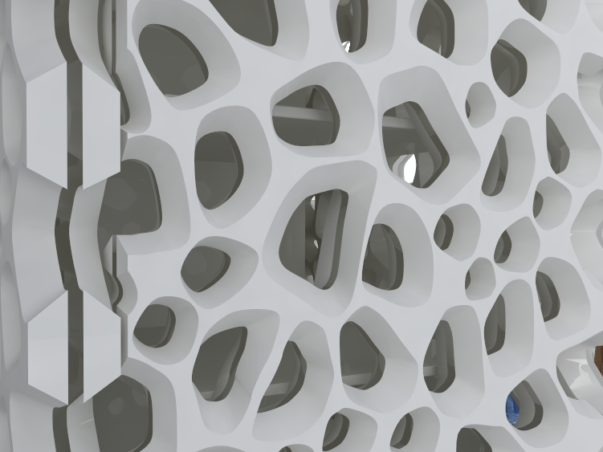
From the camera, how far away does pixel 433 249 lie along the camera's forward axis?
122 centimetres

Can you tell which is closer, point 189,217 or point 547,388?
point 189,217

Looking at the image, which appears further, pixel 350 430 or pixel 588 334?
pixel 588 334

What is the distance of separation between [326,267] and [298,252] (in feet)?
3.17

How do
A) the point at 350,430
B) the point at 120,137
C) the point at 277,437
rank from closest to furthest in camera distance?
the point at 120,137 < the point at 277,437 < the point at 350,430

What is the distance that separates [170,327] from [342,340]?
28.3 inches

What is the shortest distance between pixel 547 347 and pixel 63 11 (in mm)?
1047

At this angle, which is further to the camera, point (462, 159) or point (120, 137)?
point (462, 159)

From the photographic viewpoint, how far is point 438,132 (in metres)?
1.29

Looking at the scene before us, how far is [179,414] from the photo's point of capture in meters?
0.98

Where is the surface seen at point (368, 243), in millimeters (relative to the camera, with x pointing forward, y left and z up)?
(2158, -202, -54)

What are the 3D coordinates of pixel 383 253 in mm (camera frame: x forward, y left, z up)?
(2130, -242, -82)

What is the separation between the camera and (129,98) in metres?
0.99

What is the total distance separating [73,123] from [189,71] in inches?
42.0

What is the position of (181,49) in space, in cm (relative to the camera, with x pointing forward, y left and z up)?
(198, 33, 49)

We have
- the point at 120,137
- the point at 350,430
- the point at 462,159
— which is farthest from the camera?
the point at 462,159

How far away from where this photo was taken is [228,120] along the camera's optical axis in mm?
1050

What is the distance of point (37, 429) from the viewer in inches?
38.6

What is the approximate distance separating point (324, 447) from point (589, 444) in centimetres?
56

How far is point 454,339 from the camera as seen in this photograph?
51.6 inches

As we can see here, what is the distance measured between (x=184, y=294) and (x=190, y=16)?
392 millimetres

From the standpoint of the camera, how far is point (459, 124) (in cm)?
126

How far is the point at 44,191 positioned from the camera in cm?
94
